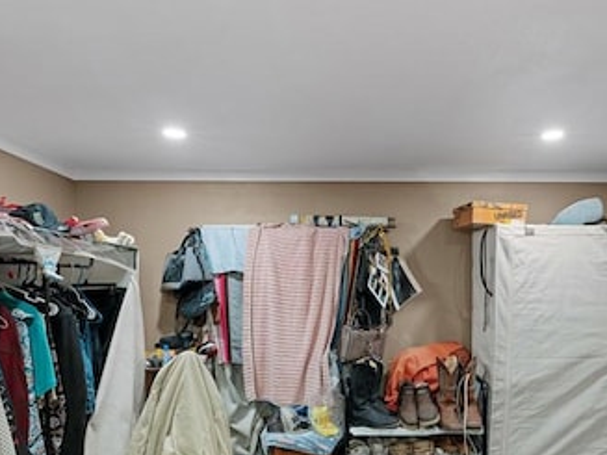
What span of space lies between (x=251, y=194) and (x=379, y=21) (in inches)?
79.7

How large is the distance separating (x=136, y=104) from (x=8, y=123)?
737 mm

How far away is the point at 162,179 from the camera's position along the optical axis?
3483 mm

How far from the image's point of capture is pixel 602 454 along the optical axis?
7.98 ft

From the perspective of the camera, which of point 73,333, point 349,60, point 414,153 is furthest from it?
point 414,153

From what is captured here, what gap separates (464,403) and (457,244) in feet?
3.54

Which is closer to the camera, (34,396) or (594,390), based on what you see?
(34,396)

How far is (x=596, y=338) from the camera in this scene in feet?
8.24

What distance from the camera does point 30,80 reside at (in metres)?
2.10

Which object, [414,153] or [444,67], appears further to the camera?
[414,153]

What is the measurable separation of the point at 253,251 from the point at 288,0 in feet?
5.97

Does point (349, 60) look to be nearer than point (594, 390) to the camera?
Yes

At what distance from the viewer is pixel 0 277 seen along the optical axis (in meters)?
2.55

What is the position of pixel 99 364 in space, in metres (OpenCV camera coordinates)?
(-1.02, 0.72, 2.57)

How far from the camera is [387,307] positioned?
2.91 m

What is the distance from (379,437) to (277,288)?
108 centimetres

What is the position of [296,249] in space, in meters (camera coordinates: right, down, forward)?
(-0.03, 0.15, 3.03)

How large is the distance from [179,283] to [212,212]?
523 millimetres

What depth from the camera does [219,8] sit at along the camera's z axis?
4.95ft

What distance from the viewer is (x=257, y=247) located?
10.1 feet

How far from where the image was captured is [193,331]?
3271 millimetres

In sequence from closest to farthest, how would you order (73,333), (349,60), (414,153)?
1. (349,60)
2. (73,333)
3. (414,153)

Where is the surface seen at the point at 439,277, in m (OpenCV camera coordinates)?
(0.92, 0.35, 3.17)
